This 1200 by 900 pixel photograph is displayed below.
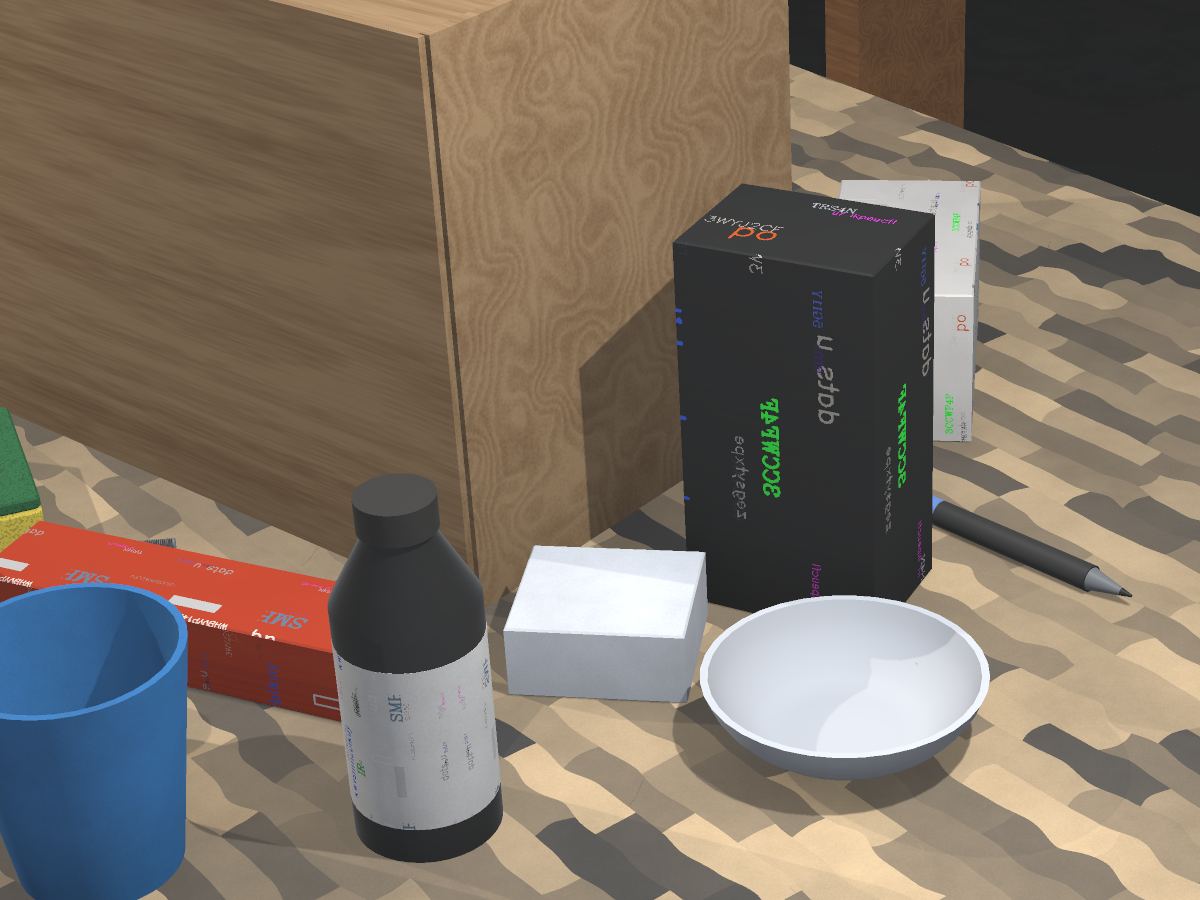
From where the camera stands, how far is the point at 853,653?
3.344 ft

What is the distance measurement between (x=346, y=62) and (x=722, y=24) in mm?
187

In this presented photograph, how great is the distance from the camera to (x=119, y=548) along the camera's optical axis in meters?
1.079

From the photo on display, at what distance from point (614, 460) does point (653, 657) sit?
0.471 feet

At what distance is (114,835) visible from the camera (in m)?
0.904

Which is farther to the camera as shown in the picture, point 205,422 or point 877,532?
point 205,422

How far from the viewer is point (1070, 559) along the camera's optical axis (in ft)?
3.517

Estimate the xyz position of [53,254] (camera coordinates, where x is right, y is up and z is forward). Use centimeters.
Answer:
(-25.3, 9.1, 118.4)

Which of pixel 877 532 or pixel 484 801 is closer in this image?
pixel 484 801

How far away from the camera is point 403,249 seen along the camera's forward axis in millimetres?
1016

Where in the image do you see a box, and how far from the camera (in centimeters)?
[806,396], 100.6 centimeters

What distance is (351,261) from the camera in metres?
1.041

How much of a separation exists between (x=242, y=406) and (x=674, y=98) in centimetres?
23.5

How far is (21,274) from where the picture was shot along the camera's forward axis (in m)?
1.209

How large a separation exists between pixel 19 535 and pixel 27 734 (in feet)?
0.919

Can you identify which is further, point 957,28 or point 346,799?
point 957,28

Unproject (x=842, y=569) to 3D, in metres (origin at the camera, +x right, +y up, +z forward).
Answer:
(0.098, -0.048, 1.036)

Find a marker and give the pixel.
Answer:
(1023, 549)

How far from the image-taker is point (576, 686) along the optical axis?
1.020m
